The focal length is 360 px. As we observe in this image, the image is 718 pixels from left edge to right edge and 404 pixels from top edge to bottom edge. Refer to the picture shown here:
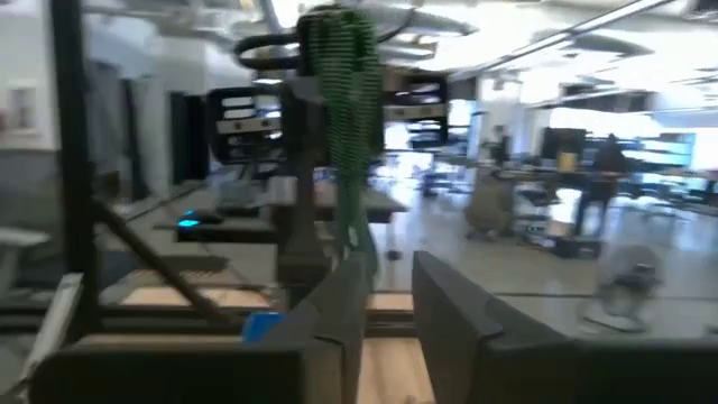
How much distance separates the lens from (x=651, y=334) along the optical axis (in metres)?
2.50

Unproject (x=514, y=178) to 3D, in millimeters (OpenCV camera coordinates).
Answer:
(1964, -321, 4504)

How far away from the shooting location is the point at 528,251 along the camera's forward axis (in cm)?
422.0

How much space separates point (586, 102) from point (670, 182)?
1.29m

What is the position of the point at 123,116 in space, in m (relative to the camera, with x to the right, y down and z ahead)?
(-2.974, -1.136, 4.625)

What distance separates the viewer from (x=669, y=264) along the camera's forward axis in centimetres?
392.3

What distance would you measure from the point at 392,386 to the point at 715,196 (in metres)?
5.20

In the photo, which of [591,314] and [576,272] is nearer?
[591,314]

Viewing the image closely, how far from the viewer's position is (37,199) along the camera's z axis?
1831 millimetres

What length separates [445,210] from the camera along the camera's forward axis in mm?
4917

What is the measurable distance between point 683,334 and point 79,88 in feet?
11.59

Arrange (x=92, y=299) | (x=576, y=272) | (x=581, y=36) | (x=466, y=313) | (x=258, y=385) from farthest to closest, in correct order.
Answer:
(x=581, y=36) > (x=576, y=272) > (x=92, y=299) > (x=466, y=313) > (x=258, y=385)

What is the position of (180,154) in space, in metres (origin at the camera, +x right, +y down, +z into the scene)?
(-2.490, -0.714, 5.126)

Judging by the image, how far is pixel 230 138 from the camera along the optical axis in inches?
11.04

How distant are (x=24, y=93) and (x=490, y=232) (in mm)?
5394

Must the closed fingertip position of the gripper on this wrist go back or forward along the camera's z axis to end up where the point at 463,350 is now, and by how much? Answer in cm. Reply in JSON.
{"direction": "back", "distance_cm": 3.6}

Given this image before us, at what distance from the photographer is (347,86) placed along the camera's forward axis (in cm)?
20.6

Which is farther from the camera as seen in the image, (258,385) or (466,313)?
(466,313)

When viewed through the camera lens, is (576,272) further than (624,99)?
No

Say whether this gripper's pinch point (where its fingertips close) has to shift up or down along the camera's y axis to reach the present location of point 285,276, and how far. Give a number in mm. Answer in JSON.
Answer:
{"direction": "down", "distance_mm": 109}

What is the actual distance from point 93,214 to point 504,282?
10.896 ft

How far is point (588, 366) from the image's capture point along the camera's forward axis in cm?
4.1

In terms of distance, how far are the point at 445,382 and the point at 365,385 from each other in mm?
508

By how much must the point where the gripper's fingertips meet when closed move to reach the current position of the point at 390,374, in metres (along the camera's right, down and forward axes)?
(0.044, 0.247, 0.460)

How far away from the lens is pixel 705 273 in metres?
3.75

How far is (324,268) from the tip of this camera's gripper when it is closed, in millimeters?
535

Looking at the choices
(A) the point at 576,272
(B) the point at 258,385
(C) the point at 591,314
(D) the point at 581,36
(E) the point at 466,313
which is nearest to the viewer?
(B) the point at 258,385
